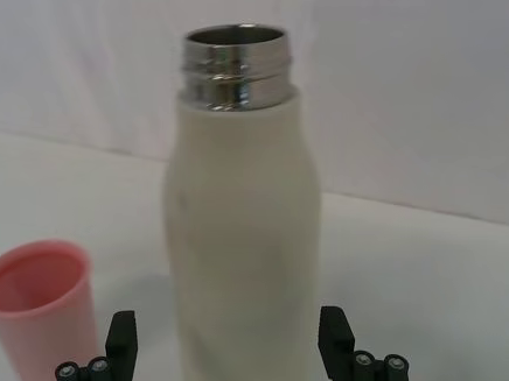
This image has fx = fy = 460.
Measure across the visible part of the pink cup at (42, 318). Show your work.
Actual size: about 5.5 cm
Opposite edges: (1, 342), (90, 291)
Apparent size = sqrt((90 - 1)^2 + (342 - 291)^2) = 103 px
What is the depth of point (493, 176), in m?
0.41
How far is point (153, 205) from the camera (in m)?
0.49
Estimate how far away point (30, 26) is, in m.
0.56
